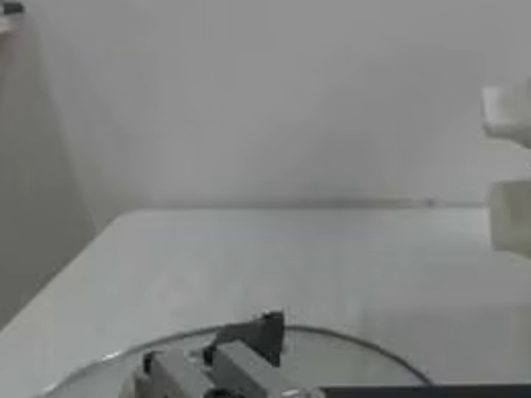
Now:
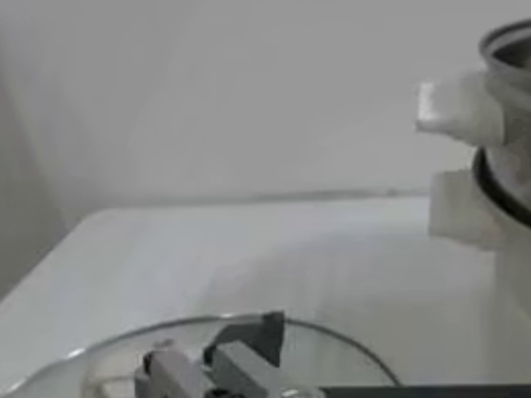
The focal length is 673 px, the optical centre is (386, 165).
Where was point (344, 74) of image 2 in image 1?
[387, 78]
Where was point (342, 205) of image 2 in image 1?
[380, 212]
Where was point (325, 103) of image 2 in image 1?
[366, 107]
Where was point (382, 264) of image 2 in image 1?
[424, 275]
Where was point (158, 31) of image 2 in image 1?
[199, 29]
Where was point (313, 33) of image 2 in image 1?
[357, 35]
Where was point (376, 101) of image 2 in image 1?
[419, 106]
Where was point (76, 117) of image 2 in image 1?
[113, 114]
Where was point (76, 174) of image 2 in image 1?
[110, 172]
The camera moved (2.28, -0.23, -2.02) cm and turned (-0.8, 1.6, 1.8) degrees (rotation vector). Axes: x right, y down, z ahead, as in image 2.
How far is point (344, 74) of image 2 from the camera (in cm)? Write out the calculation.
In image 1: (387, 78)
Lens distortion: small
Corrected for the turn = (387, 78) rotated by (0.8, -1.6, -1.8) degrees = (365, 69)
Shift in x = 365 − 344 = 21 px
Pixels from centre = 365 − 386 = -21 px
Depth = (focal length × move right − pixels from centre × move ahead) ÷ shift = (673 × 2.28 − (-21) × (-2.02)) ÷ 21 = (1534.44 − 42.42) ÷ 21 = 1492.02 ÷ 21 = 71.0 cm
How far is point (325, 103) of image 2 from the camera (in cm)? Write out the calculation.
In image 1: (366, 107)
Lens distortion: small
Corrected for the turn = (366, 107) rotated by (0.8, -1.6, -1.8) degrees = (345, 98)
Shift in x = 345 − 325 = 20 px
Pixels from centre = 345 − 386 = -41 px
Depth = (focal length × move right − pixels from centre × move ahead) ÷ shift = (673 × 2.28 − (-41) × (-2.02)) ÷ 20 = (1534.44 − 82.82) ÷ 20 = 1451.62 ÷ 20 = 72.6 cm
